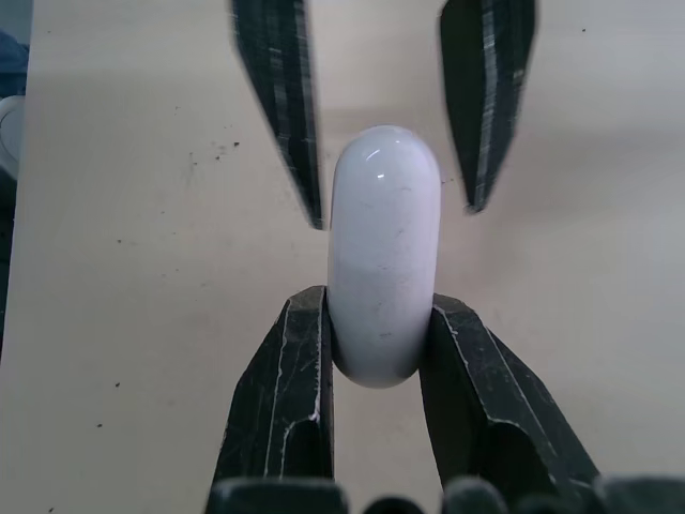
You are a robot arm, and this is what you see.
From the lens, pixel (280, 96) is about 3.3 in away.
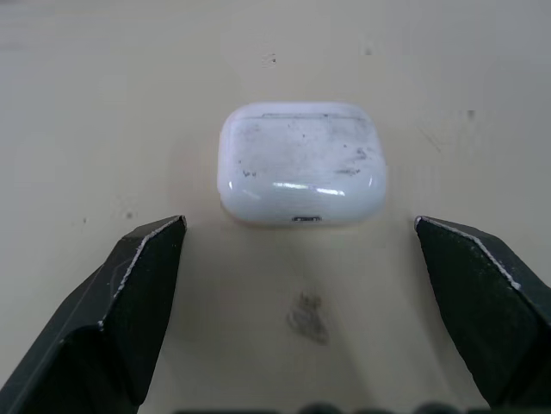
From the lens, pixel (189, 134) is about 4.5 in away.
